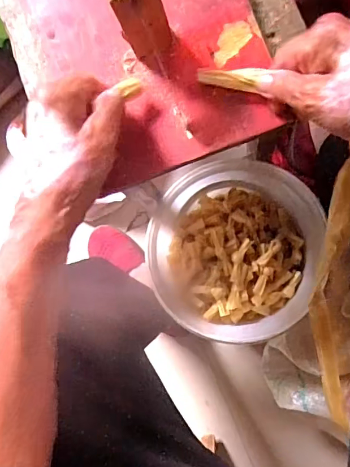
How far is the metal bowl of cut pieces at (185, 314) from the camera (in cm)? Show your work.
Endpoints: (235, 158), (235, 343)
Physical size ≈ 27.0 cm
Size in the image = 343 − 158 = 185 px
Focal length ≈ 430 px
Distance from the camera = focal length × physical size ÷ size in the image = 430 × 27.0 ÷ 185 = 62.8 cm
